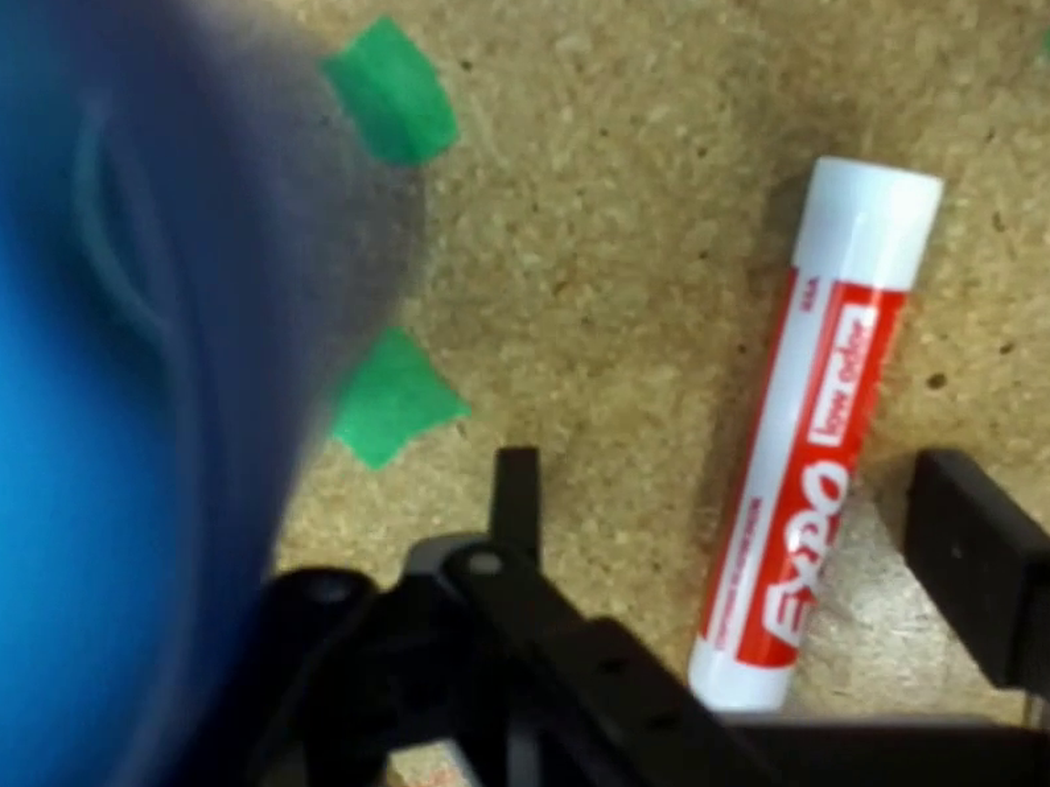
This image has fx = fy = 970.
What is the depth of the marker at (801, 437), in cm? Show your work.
Real size: about 1.6 cm
Edge pixels: (755, 425), (860, 453)
Size in pixels = sqrt((860 - 755)^2 + (453 - 425)^2) = 109 px
Distance = focal length * real size / size in pixels = 970 * 1.6 / 109 = 14.2 cm
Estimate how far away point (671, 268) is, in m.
0.159
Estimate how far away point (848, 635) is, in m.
0.173
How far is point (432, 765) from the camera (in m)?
0.186
